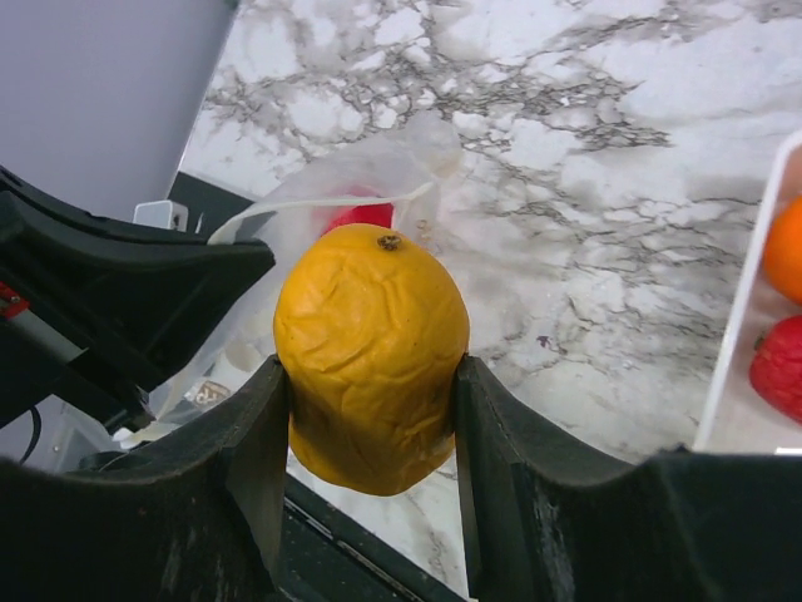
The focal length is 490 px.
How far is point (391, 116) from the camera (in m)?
0.482
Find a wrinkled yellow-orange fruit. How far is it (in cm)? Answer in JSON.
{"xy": [372, 361], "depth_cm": 11.8}
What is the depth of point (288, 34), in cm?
57.1
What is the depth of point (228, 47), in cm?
62.3
